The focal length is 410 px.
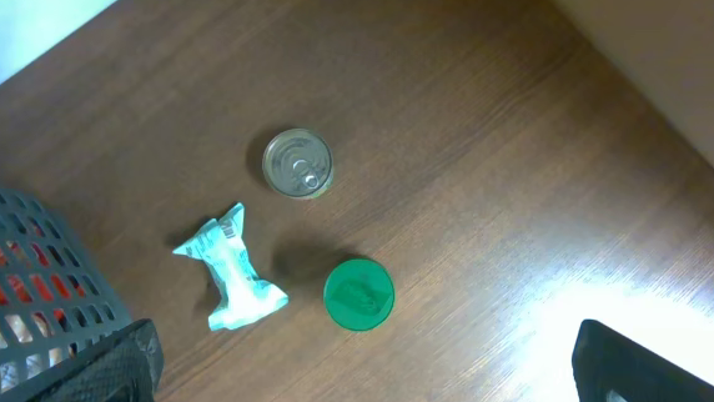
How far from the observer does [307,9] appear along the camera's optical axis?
495mm

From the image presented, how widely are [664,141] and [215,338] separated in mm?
568

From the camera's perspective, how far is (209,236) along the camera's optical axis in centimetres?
42.5

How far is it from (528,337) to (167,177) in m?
0.447

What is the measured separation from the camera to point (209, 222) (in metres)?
0.442

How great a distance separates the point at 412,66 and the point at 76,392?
0.471 metres

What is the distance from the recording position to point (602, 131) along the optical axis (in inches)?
18.49

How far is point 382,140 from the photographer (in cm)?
47.3

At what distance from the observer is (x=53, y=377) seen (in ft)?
0.225

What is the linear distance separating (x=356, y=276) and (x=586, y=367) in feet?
0.958

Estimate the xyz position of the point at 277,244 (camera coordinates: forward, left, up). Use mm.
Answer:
(462, 89, -48)

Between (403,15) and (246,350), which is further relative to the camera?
(403,15)

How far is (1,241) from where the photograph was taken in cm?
34.1

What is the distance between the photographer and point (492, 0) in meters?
0.492

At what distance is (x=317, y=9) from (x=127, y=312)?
16.34 inches

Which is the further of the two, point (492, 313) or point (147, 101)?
point (147, 101)

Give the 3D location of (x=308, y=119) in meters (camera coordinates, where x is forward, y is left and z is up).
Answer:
(0.478, 0.056, 0.097)

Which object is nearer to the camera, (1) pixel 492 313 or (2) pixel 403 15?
(1) pixel 492 313

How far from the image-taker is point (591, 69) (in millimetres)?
479

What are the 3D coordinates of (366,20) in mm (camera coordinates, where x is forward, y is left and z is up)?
(492, -12, 222)

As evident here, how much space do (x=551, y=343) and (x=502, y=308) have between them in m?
0.065
